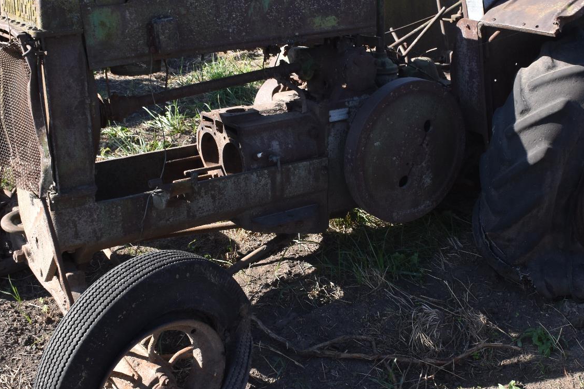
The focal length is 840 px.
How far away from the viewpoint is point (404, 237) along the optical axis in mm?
4003

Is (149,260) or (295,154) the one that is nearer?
(149,260)

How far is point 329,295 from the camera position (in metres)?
3.70

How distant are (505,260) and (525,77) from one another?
2.47ft

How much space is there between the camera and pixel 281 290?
3735mm

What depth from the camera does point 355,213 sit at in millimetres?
4202

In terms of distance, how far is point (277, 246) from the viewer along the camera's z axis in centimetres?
370

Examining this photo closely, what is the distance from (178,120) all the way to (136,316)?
275cm

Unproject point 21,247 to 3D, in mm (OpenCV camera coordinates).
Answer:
(-1101, 215, 3523)

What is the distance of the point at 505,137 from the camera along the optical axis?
10.8 ft

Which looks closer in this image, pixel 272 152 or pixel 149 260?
pixel 149 260

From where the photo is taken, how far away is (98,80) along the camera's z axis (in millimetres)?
6540

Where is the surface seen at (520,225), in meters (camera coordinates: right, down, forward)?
(0.92, 0.12, 3.32)

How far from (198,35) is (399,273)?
1.42 meters

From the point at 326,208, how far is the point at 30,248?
1195 mm

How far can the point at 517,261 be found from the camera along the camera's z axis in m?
3.41

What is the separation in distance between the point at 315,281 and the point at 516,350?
0.95m

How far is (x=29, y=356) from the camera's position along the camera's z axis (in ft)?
11.4

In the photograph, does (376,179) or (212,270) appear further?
(376,179)

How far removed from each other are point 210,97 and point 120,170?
2.23 m

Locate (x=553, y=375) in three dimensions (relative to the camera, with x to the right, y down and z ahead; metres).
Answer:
(0.99, 0.69, 3.15)
